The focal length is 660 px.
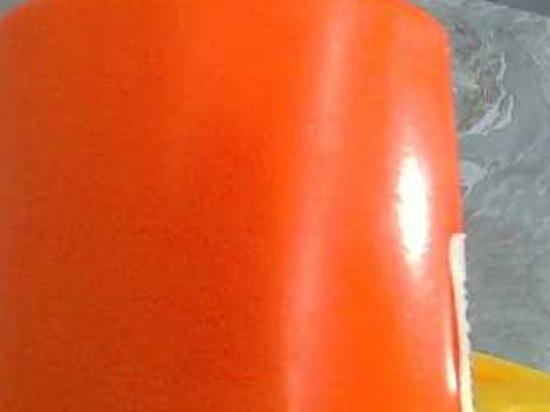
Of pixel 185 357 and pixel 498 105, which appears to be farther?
pixel 498 105

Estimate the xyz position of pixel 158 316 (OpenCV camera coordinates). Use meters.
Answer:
(-0.010, 0.009, 0.055)

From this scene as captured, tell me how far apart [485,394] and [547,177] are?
438mm

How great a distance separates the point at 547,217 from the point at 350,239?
43.3cm

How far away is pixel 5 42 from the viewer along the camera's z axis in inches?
2.42

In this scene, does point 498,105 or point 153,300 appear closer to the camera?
point 153,300

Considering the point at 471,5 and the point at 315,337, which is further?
the point at 471,5

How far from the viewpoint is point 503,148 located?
0.490 m

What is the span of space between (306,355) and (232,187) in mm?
15

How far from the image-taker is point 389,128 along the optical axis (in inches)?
2.42

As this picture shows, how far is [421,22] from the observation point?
0.067 m

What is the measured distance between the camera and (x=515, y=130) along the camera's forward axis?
0.505 meters

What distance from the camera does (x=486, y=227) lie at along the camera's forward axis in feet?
1.449

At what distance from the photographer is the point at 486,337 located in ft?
1.286

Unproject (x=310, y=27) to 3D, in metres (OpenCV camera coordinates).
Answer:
(0.003, -0.016, 0.057)

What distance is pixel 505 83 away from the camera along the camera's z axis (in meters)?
0.539

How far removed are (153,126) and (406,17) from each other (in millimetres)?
28

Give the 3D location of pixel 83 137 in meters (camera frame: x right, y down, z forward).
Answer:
(-0.017, -0.006, 0.056)

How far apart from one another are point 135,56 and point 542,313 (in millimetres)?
397

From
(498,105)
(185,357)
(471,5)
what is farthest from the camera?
(471,5)

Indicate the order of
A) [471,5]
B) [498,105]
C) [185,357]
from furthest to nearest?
[471,5], [498,105], [185,357]

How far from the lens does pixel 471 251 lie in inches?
16.84

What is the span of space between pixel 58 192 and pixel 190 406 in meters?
0.021
